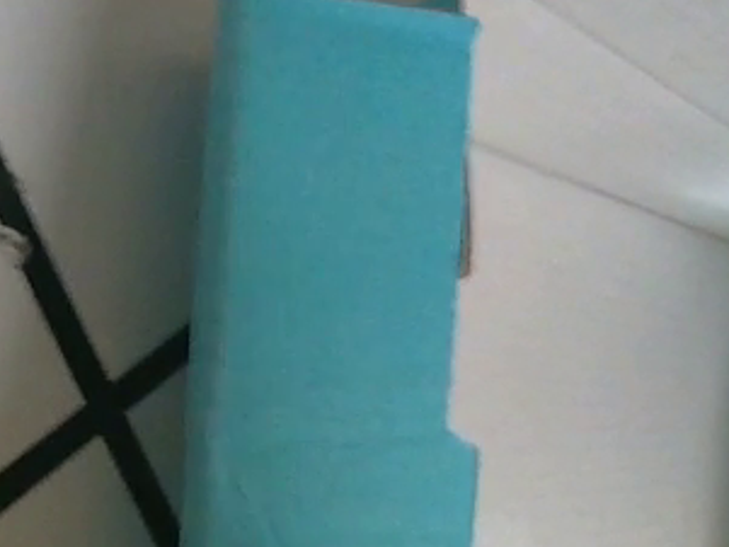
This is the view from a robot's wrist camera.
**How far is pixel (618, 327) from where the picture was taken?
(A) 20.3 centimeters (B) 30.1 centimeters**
(A) 20.3 centimeters

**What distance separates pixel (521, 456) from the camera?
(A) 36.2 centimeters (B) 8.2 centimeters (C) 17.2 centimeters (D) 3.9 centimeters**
(C) 17.2 centimeters

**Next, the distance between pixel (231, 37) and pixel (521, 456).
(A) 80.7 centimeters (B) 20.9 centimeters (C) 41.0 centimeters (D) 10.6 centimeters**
(D) 10.6 centimeters

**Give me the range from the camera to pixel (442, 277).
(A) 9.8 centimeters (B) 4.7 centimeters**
(A) 9.8 centimeters

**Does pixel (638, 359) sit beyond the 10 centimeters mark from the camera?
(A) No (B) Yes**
(B) Yes

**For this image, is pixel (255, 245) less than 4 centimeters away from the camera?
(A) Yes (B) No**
(B) No

